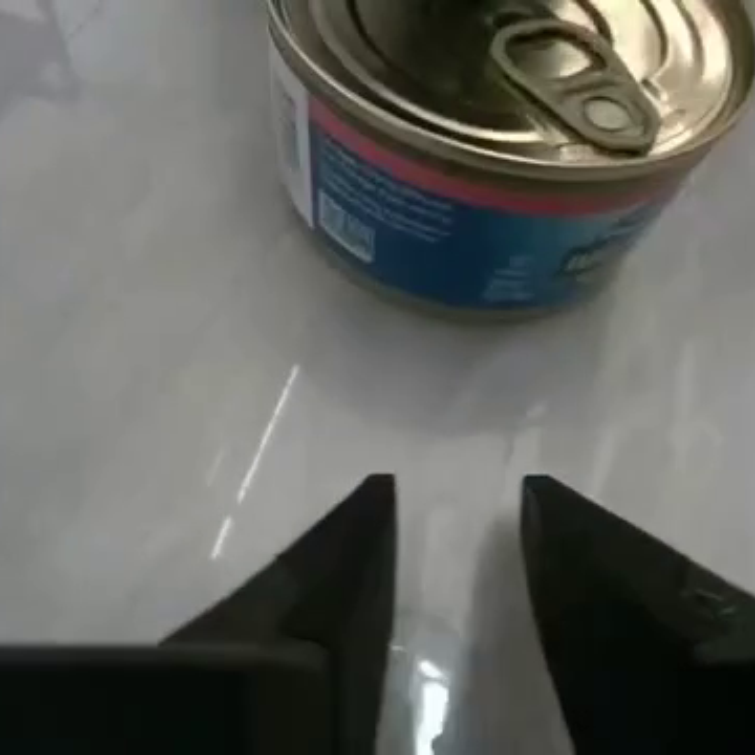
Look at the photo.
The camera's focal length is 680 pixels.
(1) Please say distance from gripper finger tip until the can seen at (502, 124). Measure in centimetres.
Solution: 5.8 cm
